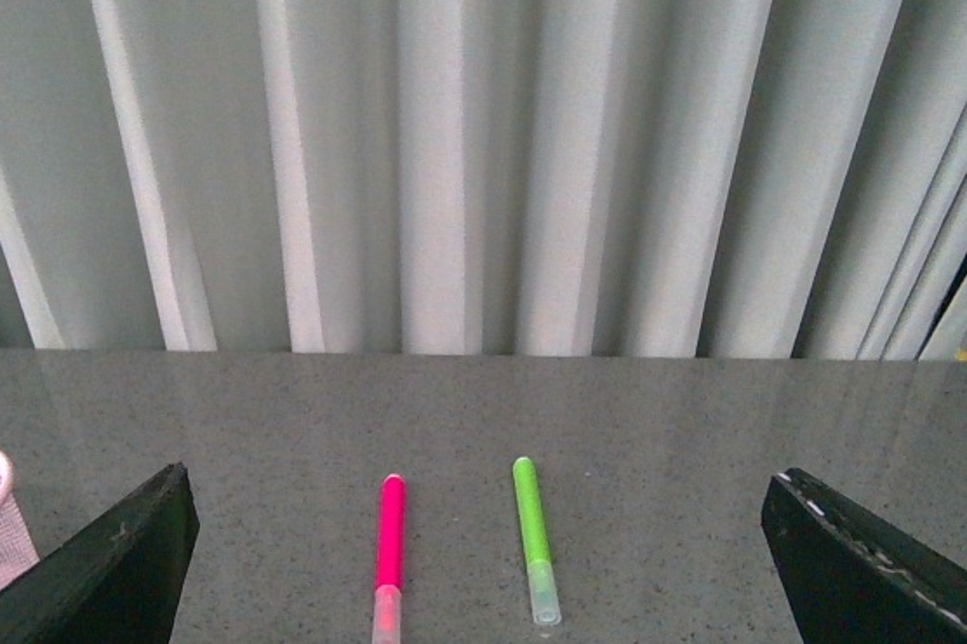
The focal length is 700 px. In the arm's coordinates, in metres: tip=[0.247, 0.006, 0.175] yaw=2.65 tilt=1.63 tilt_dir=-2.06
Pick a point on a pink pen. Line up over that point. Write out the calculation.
Pink pen: pixel (393, 493)
Where the gripper would land: below the picture
Gap right in the picture ≈ -0.028 m
Gap up in the picture ≈ 0.292 m
Picture right, in the arm's axes = (cos(yaw), sin(yaw)) = (cos(2.65), sin(2.65)) = (-0.882, 0.472)
Picture up, in the arm's axes = (-sin(yaw), cos(yaw)) = (-0.472, -0.882)
Move = gap right × picture right + gap up × picture up = -0.028 × (-0.882, 0.472) + 0.292 × (-0.472, -0.882) = (-0.113, -0.271) m
Goal = tip + move = (0.247, 0.006) + (-0.113, -0.271) = (0.134, -0.265) m
Distance to move = √((-0.113)² + (-0.271)²) = 0.294 m
Lined up to begin with (within 0.02 m)? 0.294 ≥ 0.02, so no
